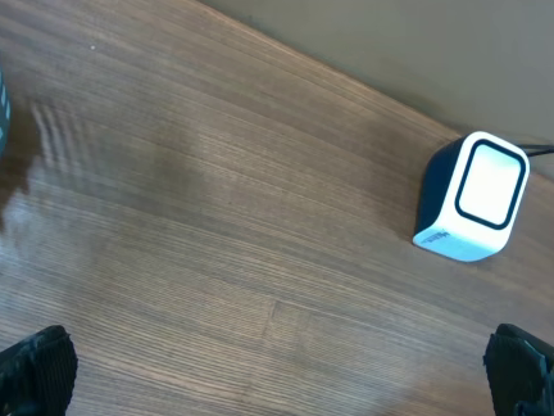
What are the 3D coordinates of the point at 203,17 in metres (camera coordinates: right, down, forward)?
(-0.082, -0.212, 0.460)

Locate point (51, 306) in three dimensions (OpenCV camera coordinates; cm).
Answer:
(-18.4, 8.0, 34.2)

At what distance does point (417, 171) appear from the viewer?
49.8cm

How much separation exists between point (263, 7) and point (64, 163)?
0.858 ft

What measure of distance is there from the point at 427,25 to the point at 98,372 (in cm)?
43.9

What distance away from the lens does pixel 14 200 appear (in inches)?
13.91

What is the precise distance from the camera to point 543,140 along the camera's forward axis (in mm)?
507

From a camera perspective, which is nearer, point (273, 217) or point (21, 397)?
point (21, 397)

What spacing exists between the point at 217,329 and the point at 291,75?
0.947 feet

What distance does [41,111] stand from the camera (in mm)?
379

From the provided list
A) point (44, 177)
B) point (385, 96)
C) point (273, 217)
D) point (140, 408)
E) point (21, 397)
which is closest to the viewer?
point (21, 397)

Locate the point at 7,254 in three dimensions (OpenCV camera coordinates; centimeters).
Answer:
(-22.0, 3.8, 34.1)

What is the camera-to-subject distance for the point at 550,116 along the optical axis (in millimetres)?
469

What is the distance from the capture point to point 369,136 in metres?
0.489

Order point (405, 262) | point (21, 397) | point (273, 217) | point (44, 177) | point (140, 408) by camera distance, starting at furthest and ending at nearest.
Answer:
1. point (405, 262)
2. point (273, 217)
3. point (44, 177)
4. point (140, 408)
5. point (21, 397)

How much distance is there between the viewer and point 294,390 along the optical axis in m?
0.385

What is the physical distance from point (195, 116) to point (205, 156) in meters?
0.044

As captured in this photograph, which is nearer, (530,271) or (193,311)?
(193,311)

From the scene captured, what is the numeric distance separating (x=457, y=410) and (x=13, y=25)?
23.02 inches

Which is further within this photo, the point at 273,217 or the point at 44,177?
the point at 273,217

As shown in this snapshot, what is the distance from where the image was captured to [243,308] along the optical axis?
39.0cm

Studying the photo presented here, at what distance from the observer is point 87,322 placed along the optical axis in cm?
34.7

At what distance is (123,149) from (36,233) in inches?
4.11
